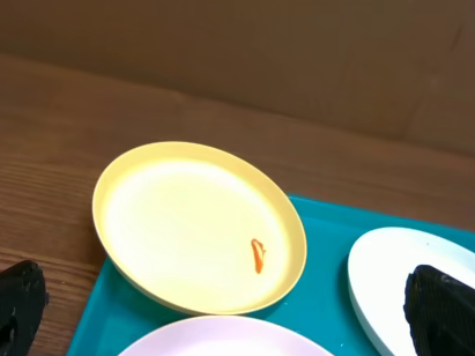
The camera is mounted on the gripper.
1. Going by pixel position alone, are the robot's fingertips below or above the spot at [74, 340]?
above
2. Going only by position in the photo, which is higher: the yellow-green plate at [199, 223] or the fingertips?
the yellow-green plate at [199, 223]
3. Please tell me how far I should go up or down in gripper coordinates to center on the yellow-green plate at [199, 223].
13.7 centimetres down
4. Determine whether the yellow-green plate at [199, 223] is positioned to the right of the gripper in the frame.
no
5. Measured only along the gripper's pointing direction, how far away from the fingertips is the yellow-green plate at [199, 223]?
20.3 centimetres
